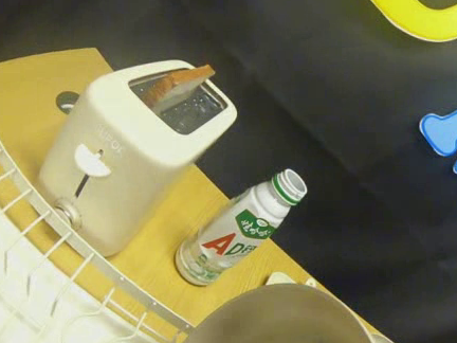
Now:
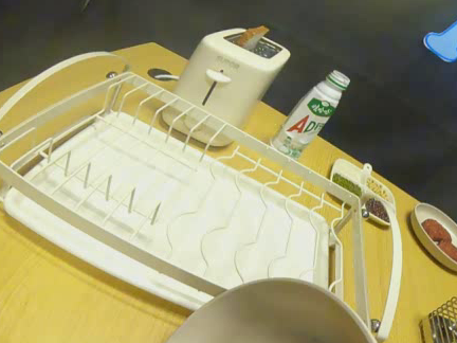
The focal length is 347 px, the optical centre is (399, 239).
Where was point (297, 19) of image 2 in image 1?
[276, 57]
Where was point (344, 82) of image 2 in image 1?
[293, 190]
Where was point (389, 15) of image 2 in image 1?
[390, 79]
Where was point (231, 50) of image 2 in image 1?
[124, 115]
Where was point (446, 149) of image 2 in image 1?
[408, 257]
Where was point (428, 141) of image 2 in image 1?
[390, 245]
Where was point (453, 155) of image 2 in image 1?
[414, 264]
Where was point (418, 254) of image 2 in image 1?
out of view
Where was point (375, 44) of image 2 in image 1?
[359, 115]
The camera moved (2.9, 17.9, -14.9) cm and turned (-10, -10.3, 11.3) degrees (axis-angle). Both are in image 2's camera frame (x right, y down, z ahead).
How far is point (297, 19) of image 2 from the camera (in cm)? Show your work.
In image 1: (276, 57)
Lens distortion: too large to triangulate
Depth by eye ≈ 62.8 cm
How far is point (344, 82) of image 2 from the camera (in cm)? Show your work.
In image 1: (293, 190)
Lens distortion: too large to triangulate
Depth by eye ≈ 47.9 cm
